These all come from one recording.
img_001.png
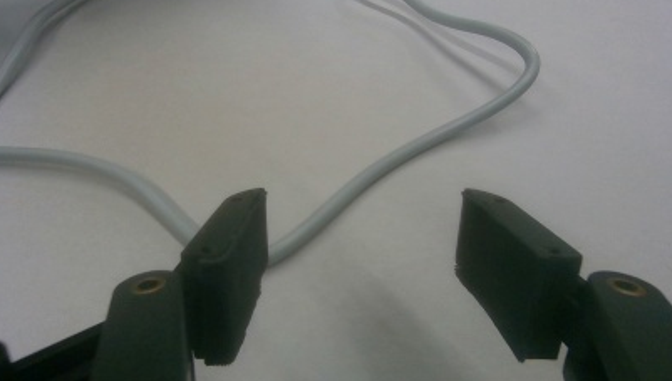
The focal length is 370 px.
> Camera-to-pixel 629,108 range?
The z-distance from the camera to pixel 629,108 is 21.4 centimeters.
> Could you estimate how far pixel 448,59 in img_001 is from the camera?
The distance between the camera and pixel 448,59 in img_001 comes out to 24.1 centimeters.
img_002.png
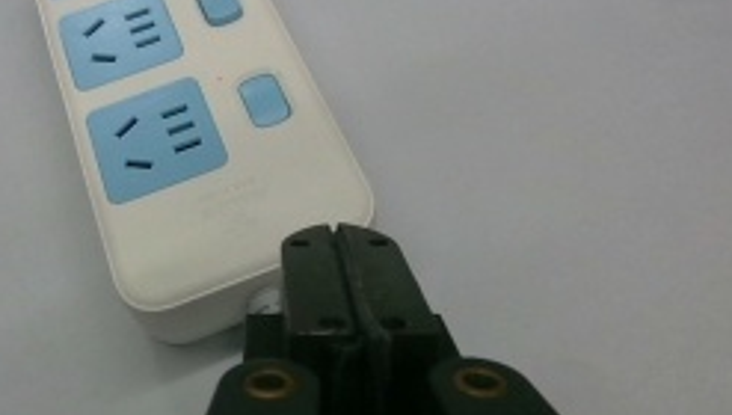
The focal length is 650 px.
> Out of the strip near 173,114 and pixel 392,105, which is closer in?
Measured from the camera, the closer of the strip near 173,114 and pixel 392,105 is the strip near 173,114.
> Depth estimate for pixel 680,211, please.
Looking through the camera, pixel 680,211 is about 20.4 centimeters away.
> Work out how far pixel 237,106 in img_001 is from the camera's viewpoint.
The camera sees pixel 237,106 in img_001 at a depth of 21.6 centimeters.
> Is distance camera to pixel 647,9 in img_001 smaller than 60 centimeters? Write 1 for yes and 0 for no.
1
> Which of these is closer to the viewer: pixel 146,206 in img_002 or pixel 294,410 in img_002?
In the depth comparison of pixel 146,206 in img_002 and pixel 294,410 in img_002, the closer one is pixel 294,410 in img_002.
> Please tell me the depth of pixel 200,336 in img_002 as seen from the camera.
The photo places pixel 200,336 in img_002 at a depth of 16.9 centimeters.
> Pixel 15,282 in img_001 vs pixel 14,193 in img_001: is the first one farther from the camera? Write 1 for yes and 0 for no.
0
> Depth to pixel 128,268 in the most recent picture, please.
The z-distance from the camera to pixel 128,268 in the most recent picture is 15.6 centimeters.
